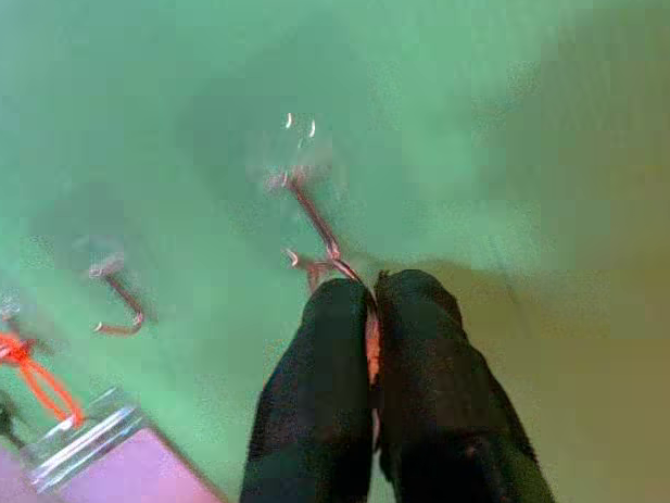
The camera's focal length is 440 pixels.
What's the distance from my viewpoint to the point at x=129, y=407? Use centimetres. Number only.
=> 21.5
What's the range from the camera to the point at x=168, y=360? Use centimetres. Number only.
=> 17.9
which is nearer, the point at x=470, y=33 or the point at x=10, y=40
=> point at x=470, y=33
